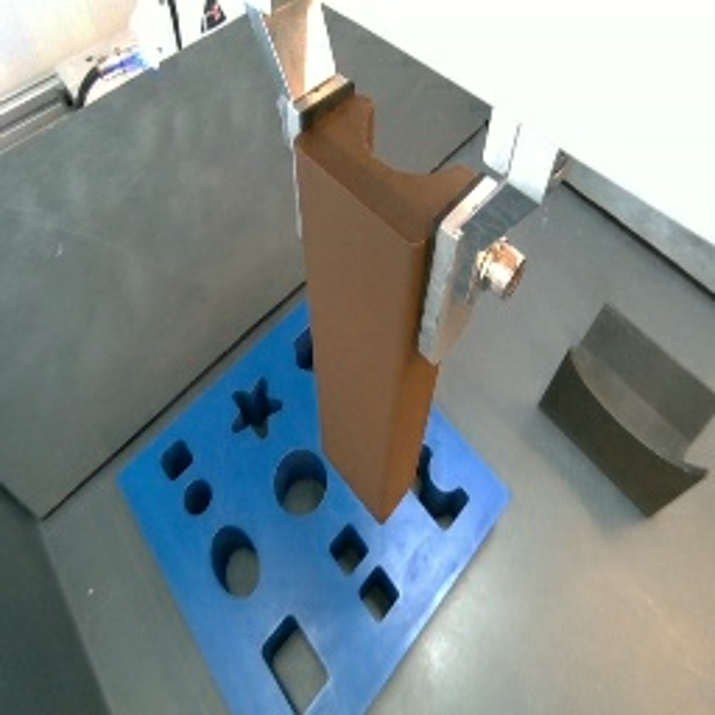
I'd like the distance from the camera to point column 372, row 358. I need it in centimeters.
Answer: 15 centimeters.
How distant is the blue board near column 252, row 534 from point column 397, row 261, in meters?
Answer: 0.27 meters.
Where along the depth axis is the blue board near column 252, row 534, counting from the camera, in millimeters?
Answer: 340 millimeters.
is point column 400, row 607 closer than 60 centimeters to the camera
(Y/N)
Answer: Y.
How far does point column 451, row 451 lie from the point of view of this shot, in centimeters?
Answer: 37 centimeters.
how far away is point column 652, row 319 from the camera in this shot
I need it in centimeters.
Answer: 49 centimeters.
